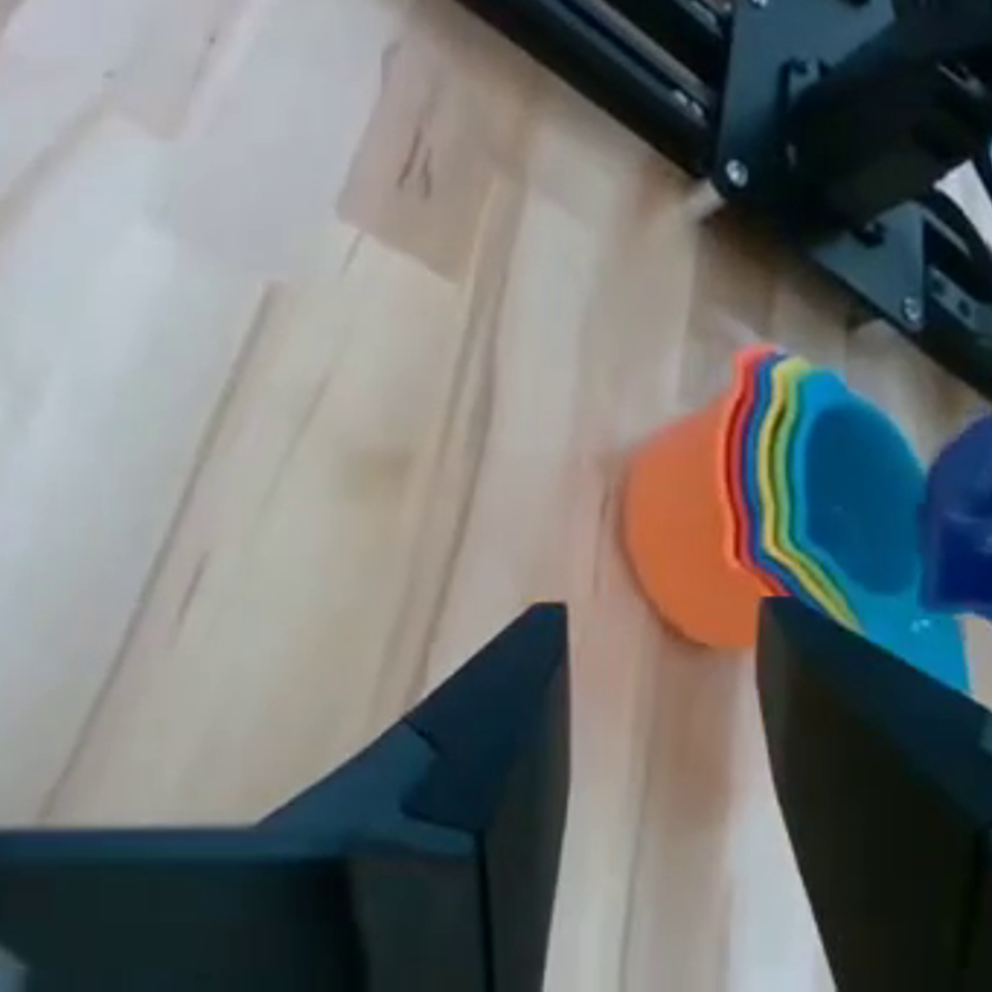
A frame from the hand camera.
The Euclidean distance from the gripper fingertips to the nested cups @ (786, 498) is 15.2 cm.
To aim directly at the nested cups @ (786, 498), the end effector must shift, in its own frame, down.
